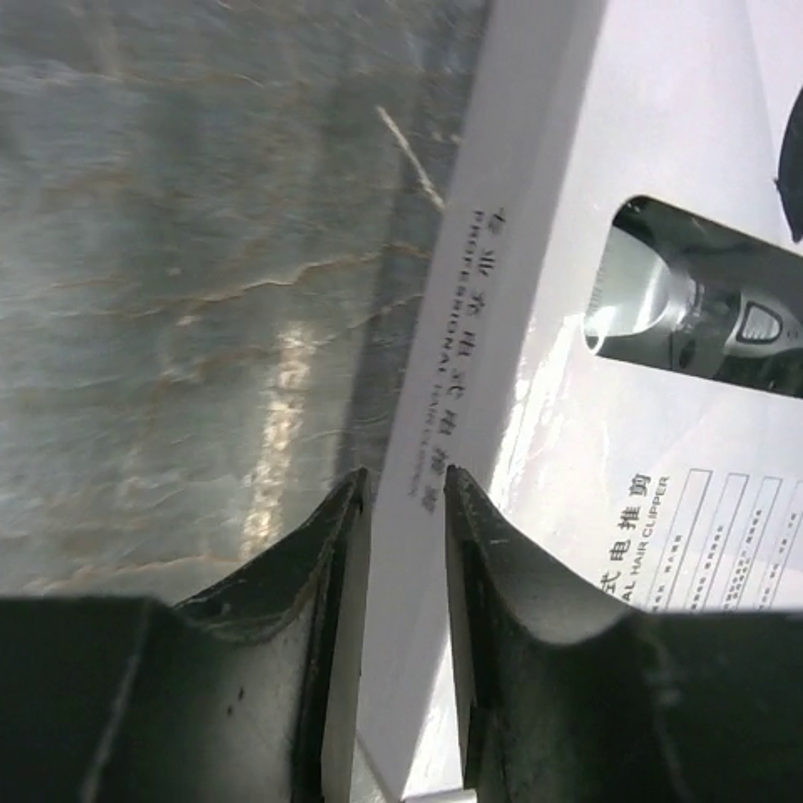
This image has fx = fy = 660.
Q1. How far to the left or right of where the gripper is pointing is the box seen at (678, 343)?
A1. 80 mm to the right

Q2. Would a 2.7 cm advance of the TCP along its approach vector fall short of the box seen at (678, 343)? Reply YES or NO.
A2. YES

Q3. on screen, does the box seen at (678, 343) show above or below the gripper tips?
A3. above

